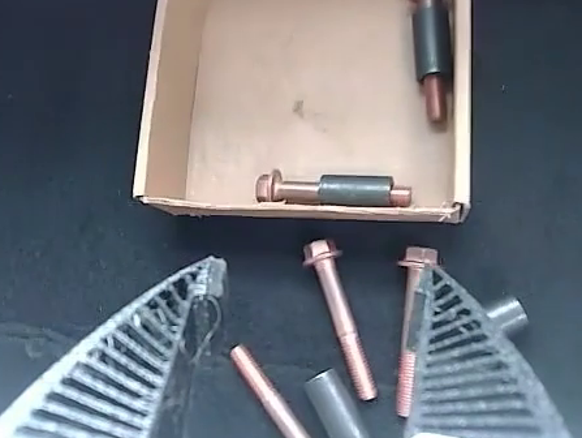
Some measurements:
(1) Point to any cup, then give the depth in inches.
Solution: This photo doesn't show any cup.
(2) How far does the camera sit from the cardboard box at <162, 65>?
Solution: 11.6 inches
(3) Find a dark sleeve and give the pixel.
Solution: <337, 411>
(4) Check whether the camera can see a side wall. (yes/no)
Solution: yes
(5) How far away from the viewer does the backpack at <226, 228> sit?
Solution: This image doesn't seem to have a backpack in it.
